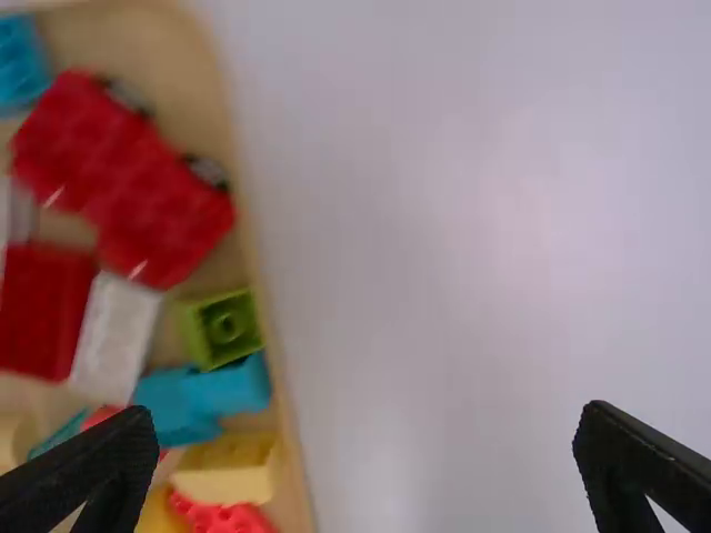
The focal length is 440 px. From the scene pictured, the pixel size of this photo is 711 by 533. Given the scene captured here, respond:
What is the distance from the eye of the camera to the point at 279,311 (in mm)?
227

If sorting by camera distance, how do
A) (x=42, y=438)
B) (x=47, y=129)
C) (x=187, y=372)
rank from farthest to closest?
(x=42, y=438) → (x=187, y=372) → (x=47, y=129)

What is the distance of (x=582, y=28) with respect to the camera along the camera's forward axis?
0.641ft

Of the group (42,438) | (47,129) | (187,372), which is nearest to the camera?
(47,129)

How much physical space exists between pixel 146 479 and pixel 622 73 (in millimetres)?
240

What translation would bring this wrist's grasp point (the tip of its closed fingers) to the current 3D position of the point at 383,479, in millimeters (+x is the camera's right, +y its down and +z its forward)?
(10, 85, 153)

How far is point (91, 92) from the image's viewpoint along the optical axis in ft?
0.589

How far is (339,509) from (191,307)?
149 millimetres

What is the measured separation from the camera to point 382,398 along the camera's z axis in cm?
23.7

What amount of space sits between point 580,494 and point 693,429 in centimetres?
7.2

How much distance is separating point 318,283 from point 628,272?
0.158 m

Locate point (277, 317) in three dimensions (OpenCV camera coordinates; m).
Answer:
(-0.046, 0.024, 0.227)

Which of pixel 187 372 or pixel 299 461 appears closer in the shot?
pixel 187 372

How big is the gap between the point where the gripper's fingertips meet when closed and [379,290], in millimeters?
131

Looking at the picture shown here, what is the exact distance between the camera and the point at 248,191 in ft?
0.699

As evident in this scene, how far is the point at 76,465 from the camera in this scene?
69 mm

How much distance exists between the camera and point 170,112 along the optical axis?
8.07 inches

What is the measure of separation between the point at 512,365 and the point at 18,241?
253 millimetres

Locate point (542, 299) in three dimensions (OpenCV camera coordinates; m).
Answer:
(0.092, 0.015, 0.223)

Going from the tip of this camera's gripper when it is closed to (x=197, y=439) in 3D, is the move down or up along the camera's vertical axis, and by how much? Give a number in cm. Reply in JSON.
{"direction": "down", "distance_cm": 5.4}

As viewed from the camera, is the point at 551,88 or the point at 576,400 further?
the point at 576,400

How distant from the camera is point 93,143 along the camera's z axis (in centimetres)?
18.5

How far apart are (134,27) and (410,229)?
15.8 centimetres

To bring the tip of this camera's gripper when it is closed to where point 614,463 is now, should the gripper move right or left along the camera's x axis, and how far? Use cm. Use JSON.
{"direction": "right", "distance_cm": 4.6}

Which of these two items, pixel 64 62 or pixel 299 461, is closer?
pixel 64 62

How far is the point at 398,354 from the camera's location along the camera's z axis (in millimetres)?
231

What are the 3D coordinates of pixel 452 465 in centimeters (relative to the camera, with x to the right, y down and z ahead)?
(5.0, 11.1, 24.6)
